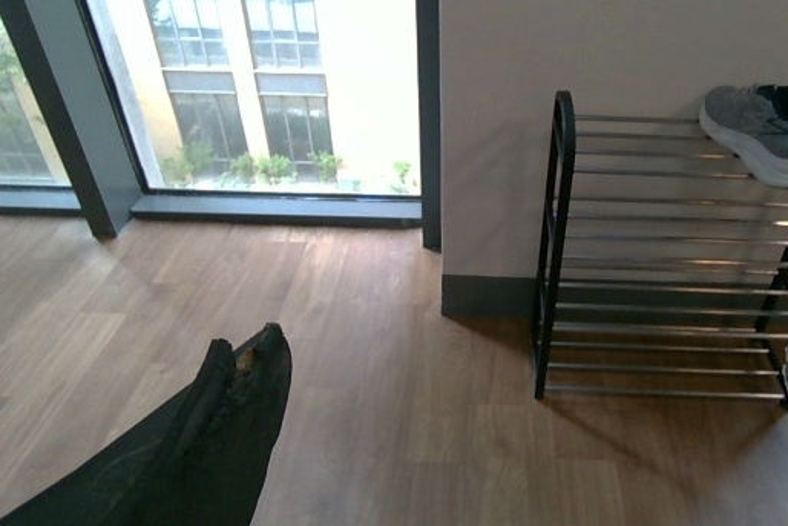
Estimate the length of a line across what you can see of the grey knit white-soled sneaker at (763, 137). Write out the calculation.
Actual size ≈ 13.3 cm
Edge pixels: (763, 86), (763, 181)
Apparent size = 181 - 86 = 95 px
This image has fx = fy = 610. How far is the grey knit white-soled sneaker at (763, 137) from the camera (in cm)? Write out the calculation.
Depth = focal length * actual size / apparent size = 610 * 13.3 / 95 = 85.4 cm
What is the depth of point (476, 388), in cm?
107.0
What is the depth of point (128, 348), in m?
1.15
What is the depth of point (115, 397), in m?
1.05
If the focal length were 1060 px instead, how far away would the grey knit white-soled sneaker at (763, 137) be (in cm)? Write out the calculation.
Depth = focal length * actual size / apparent size = 1060 * 13.3 / 95 = 148.4 cm
